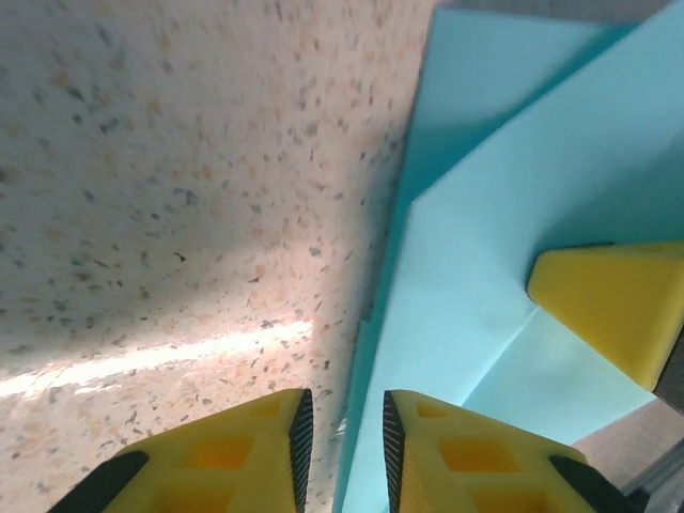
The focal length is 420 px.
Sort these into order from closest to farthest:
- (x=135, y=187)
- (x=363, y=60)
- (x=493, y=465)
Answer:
(x=493, y=465) → (x=135, y=187) → (x=363, y=60)

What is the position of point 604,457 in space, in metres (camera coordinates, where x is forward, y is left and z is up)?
(0.351, -0.224, -0.172)

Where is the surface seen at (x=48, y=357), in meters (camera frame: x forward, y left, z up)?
(0.095, 0.068, -0.023)

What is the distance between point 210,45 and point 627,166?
120 millimetres

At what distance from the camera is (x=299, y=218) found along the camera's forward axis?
0.12 meters

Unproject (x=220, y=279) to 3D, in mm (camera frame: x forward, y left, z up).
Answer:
(112, 33, -6)

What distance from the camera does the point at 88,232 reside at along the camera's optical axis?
0.300ft

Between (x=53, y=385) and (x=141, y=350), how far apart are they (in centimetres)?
2.0

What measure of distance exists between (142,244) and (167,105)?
1.28 inches

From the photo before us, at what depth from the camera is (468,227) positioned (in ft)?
0.40

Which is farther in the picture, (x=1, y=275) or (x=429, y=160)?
(x=429, y=160)

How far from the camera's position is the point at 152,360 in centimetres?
10.9

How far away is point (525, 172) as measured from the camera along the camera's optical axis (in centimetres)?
12.1

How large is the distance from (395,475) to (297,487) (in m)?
0.02

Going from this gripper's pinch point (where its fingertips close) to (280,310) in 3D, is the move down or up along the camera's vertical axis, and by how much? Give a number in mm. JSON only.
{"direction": "up", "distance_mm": 18}

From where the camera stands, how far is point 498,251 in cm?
12.6

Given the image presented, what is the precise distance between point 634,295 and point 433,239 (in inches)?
2.04

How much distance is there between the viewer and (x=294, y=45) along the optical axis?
0.337 feet

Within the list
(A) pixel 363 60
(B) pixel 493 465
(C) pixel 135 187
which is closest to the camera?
(B) pixel 493 465

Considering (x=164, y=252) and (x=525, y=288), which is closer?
(x=164, y=252)

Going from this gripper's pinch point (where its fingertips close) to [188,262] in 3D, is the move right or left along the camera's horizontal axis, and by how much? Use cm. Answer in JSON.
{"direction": "left", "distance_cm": 4.0}

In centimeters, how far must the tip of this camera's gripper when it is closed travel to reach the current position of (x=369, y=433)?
5.8

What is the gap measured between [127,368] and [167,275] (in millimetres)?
27

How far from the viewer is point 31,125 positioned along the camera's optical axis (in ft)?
0.26

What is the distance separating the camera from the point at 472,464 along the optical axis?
0.07 m

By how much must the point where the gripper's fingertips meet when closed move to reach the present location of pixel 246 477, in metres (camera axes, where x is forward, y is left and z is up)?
(-0.035, 0.015, 0.003)
